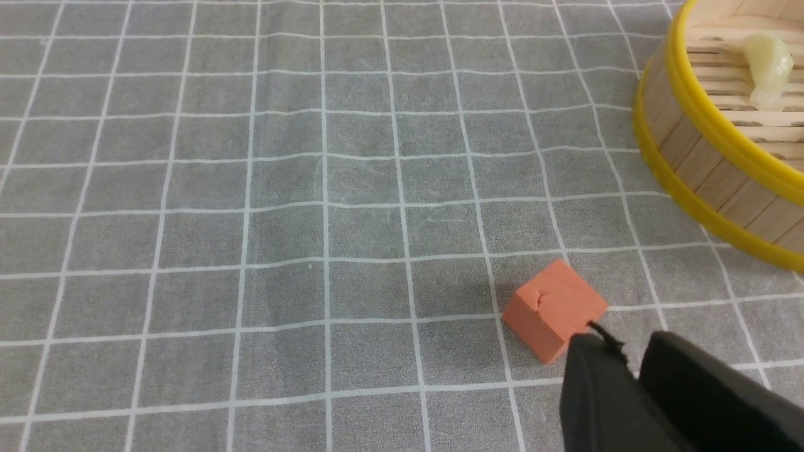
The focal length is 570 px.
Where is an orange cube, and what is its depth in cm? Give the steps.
Position in the image: (552, 308)
Endpoints: (521, 339), (583, 280)
Apparent size = √((583 − 521)² + (339 − 280)²) = 86 px
Real size ≈ 4.6 cm
Depth = focal length × real size ÷ apparent size = 570 × 4.6 ÷ 86 = 30.5 cm
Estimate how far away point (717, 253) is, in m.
0.354
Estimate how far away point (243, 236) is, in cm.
33.2
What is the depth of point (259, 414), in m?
0.279
